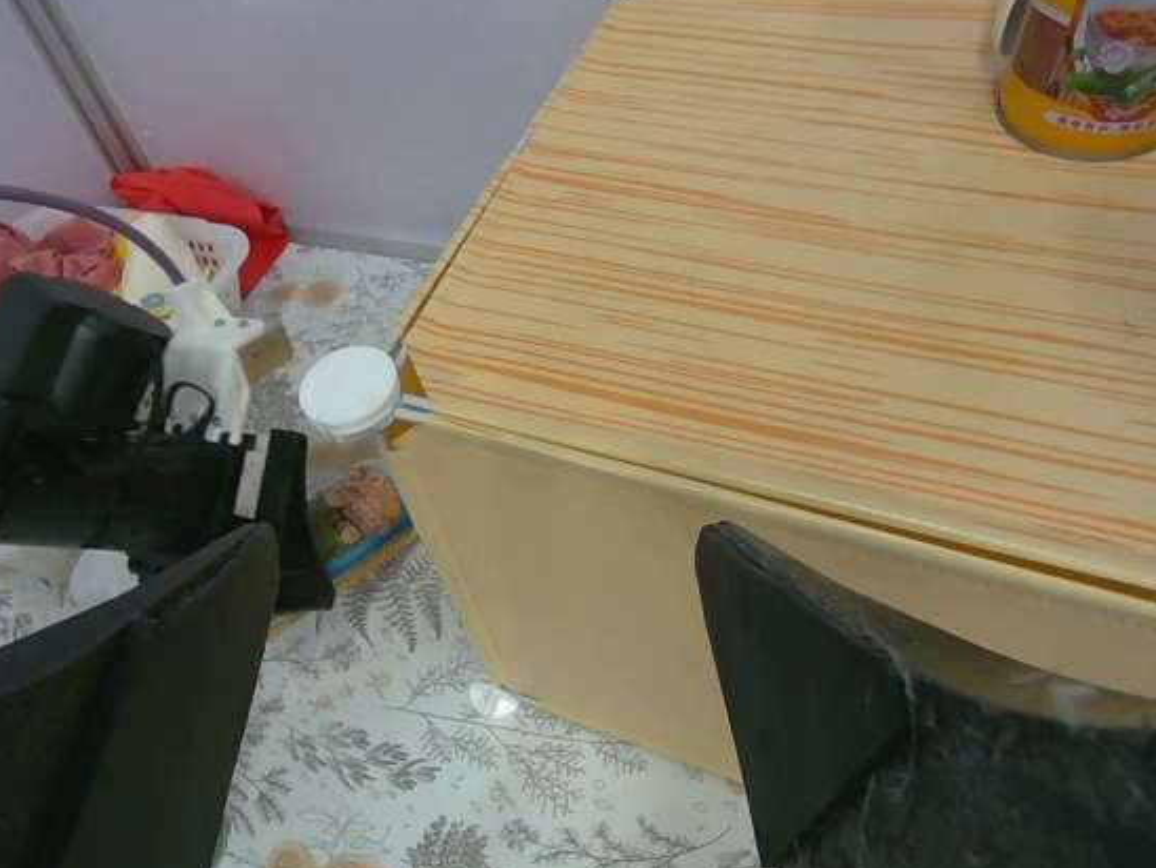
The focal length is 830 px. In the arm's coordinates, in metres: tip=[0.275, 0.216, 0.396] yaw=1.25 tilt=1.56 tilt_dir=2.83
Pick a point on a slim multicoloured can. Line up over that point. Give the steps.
Slim multicoloured can: at (1081, 83)
Going straight down, the gripper lands at: (545, 708)
Gap right in the picture ≈ 0.206 m
Gap up in the picture ≈ 0.208 m
Picture right, in the arm's axes = (cos(yaw), sin(yaw)) = (cos(1.25), sin(1.25)) = (0.315, 0.949)
Picture up, in the arm's axes = (-sin(yaw), cos(yaw)) = (-0.949, 0.315)
Move = gap right × picture right + gap up × picture up = 0.206 × (0.315, 0.949) + 0.208 × (-0.949, 0.315) = (-0.133, 0.261) m
New position = tip + move = (0.275, 0.216) + (-0.133, 0.261) = (0.142, 0.477) m
Distance to move = √((-0.133)² + 0.261²) = 0.293 m
Lined up before the move (within 0.02 m)? 0.293 ≥ 0.02, so no
